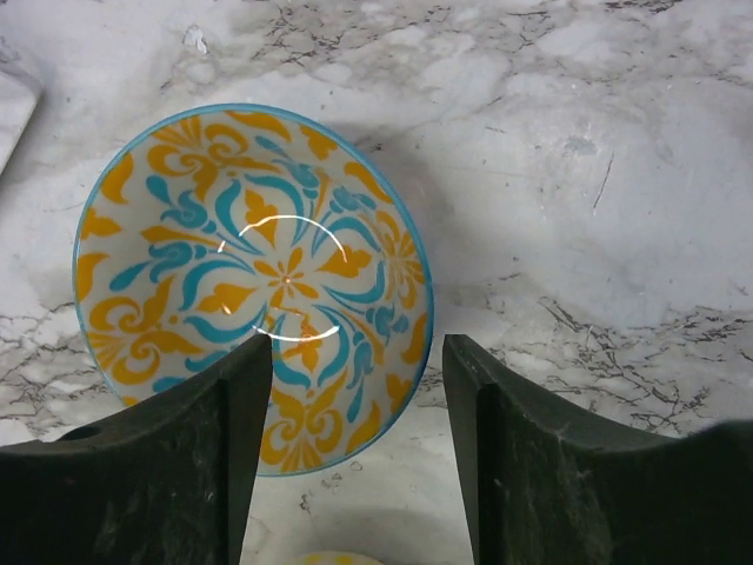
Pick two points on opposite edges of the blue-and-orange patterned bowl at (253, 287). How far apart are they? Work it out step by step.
Actual span ~ 12.3 cm
Edge pixels: (90, 195), (424, 369)
Span in the image = sqrt((424 - 90)**2 + (369 - 195)**2) = 377 px
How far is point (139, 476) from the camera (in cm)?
6.5
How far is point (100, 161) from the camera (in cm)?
20.1
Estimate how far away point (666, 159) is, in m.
0.168
